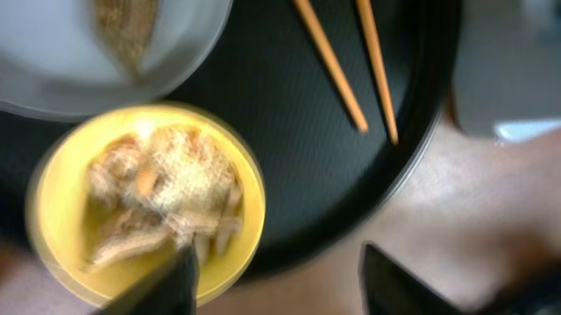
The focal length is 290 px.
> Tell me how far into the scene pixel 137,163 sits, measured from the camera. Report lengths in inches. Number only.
7.5
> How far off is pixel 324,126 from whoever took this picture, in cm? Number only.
22.4
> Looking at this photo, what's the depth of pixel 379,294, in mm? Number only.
79
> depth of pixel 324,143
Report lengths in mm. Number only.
226
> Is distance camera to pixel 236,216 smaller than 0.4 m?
yes
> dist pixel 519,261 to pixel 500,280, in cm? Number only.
2.9
